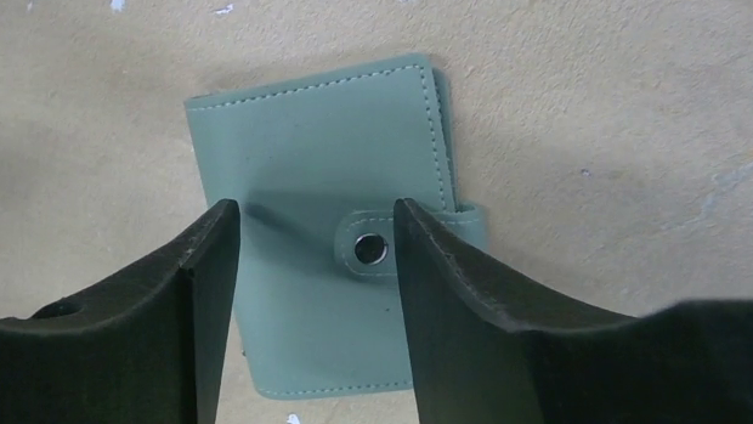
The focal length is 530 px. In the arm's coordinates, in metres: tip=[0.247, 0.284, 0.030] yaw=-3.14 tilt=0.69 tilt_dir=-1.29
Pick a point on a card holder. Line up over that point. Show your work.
Card holder: at (321, 146)
Spot straight below the gripper: (325, 197)
Error right in the picture ≈ -0.001 m
Error up in the picture ≈ 0.015 m
Picture right, in the arm's axes = (cos(yaw), sin(yaw)) = (cos(-3.14), sin(-3.14)) = (-1.000, -0.002)
Picture up, in the arm's axes = (-sin(yaw), cos(yaw)) = (0.002, -1.000)
Move = error right × picture right + error up × picture up = -0.001 × (-1.000, -0.002) + 0.015 × (0.002, -1.000) = (0.001, -0.015) m
New position = tip + move = (0.247, 0.284) + (0.001, -0.015) = (0.248, 0.269) m
Distance to move = √(0.001² + (-0.015)²) = 0.015 m
Already lined up (within 0.02 m)? 0.015 < 0.02, so yes
